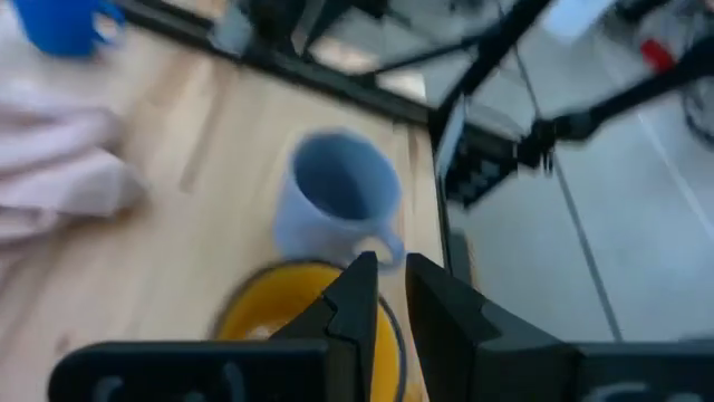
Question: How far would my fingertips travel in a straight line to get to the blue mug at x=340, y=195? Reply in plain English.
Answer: The gap from the gripper tips to the blue mug at x=340, y=195 is around 226 mm.

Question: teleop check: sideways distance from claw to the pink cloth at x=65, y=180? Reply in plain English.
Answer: The side-to-side move that centers the gripper on the pink cloth is 320 mm to the left.

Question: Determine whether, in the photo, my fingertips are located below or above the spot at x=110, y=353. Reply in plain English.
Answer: In the photo, the fingertips are above the spot at x=110, y=353.

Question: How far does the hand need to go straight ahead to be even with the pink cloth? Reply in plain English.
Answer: Moving straight along its axis, the tool tip reaches the level of the pink cloth after 263 mm.

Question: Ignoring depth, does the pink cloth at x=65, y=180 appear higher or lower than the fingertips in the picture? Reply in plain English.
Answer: The pink cloth at x=65, y=180 is higher in the picture.

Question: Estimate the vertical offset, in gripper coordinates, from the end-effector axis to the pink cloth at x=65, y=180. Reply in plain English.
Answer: For the arm to point straight at the pink cloth at x=65, y=180, its up/down shift in the end effector's frame is 48 mm down.

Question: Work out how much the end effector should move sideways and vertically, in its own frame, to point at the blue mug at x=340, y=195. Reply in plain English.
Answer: The in-plane displacement from the gripper axis to the blue mug at x=340, y=195 amounts to 29 mm to the left and 50 mm down.

